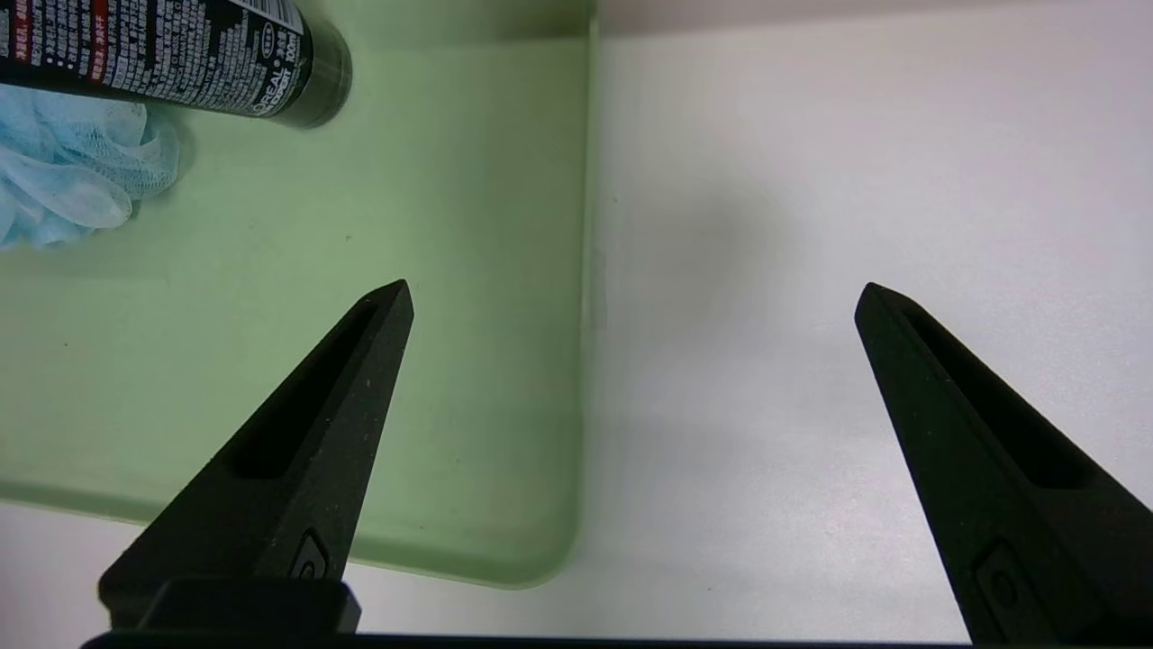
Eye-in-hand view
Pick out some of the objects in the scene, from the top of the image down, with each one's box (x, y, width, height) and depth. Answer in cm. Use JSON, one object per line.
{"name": "black spray can", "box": [0, 0, 351, 128], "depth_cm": 21.3}
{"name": "green plastic tray", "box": [0, 0, 592, 588], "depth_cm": 25.3}

